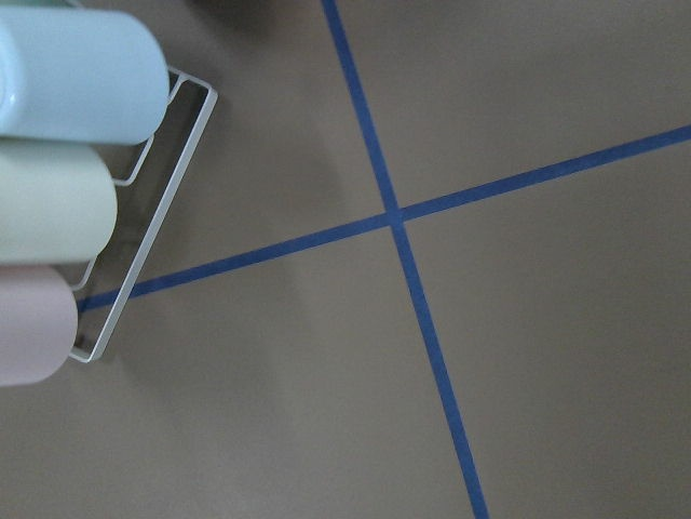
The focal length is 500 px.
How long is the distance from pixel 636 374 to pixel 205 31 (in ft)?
1.297

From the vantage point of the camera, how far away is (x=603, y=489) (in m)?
0.348

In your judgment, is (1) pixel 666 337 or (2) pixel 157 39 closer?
(1) pixel 666 337

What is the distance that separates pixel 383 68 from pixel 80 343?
30.6 centimetres

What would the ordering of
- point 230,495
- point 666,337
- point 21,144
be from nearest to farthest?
point 21,144
point 666,337
point 230,495

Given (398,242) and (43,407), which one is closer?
(398,242)

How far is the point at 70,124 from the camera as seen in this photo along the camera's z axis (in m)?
0.253

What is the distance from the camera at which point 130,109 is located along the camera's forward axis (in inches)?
10.61

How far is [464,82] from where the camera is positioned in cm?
35.7

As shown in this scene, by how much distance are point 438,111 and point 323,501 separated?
0.294 meters

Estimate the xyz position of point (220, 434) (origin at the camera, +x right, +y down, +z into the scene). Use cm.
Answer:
(-9.3, 12.8, 37.4)

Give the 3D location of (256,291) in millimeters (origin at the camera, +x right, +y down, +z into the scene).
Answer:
(-66, 21, 371)

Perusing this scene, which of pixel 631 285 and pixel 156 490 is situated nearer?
pixel 631 285

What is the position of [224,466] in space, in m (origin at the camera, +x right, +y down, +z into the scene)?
(-0.091, 0.152, 0.374)

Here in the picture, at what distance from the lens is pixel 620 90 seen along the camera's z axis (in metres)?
0.347

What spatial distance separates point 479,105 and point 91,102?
0.814 ft

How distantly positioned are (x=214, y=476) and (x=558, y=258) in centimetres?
29.6

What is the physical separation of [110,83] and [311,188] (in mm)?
151

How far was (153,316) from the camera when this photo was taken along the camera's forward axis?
0.378 meters

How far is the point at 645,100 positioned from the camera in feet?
1.134

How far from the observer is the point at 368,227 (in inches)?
14.32

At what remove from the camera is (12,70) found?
222 mm

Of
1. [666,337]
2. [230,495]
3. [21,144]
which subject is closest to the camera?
[21,144]
